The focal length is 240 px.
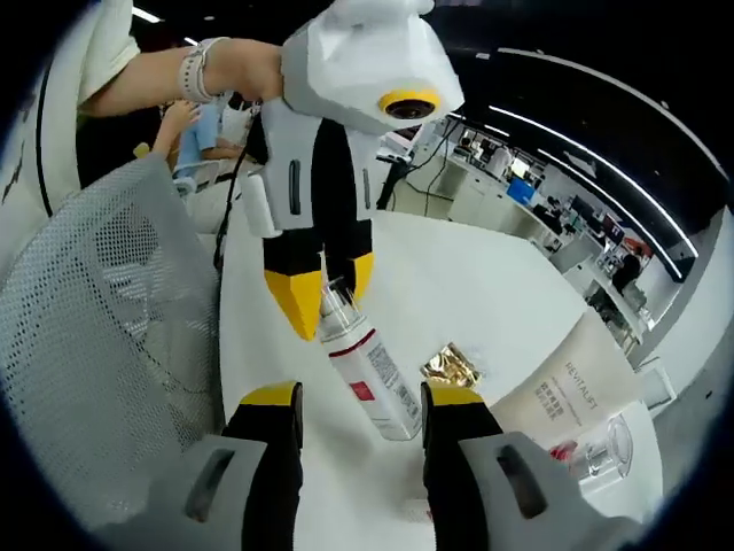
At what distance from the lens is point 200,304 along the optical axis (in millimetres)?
220

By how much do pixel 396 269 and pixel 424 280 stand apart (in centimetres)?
5.2

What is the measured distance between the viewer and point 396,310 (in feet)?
1.051

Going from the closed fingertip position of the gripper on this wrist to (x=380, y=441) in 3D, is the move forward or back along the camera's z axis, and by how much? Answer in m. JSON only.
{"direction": "forward", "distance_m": 0.052}

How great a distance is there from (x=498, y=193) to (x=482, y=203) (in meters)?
0.240

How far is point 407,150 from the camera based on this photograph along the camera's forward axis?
54.0 cm

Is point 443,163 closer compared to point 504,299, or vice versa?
point 504,299

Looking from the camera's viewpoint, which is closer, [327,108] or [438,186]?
[327,108]

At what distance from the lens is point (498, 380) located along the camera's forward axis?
0.893 feet

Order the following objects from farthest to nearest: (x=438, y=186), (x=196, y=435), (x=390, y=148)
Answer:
(x=438, y=186) → (x=390, y=148) → (x=196, y=435)

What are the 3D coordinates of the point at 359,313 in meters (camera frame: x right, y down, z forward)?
(-0.002, 0.024, 0.153)

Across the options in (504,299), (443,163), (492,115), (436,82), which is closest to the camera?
(436,82)

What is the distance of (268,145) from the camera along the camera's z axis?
89 millimetres

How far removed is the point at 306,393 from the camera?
19.8 cm

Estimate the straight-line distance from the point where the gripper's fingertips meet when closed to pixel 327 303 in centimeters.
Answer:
5.3

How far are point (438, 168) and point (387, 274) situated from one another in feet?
11.436

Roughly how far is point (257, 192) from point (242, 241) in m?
0.269

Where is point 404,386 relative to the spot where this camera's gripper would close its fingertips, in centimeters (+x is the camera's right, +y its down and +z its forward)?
(1.6, 1.7, 1.9)

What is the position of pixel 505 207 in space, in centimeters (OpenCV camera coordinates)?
(150.3, -73.2, 218.7)

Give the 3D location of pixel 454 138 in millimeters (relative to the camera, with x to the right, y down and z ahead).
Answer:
(2090, -3150, 4629)

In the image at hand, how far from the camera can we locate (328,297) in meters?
0.144

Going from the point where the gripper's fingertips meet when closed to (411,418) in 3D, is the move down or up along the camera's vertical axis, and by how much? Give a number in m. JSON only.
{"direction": "down", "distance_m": 0.038}

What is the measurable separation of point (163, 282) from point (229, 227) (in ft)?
0.654

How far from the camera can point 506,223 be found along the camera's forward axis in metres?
2.254

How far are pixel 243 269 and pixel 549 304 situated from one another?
708 millimetres

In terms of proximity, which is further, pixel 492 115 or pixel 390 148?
pixel 492 115

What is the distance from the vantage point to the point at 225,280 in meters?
0.264
